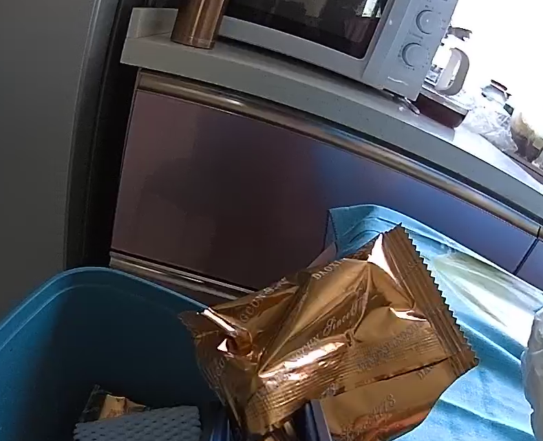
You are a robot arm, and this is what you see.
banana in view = no
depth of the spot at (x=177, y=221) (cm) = 68
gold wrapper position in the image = (x=327, y=358)
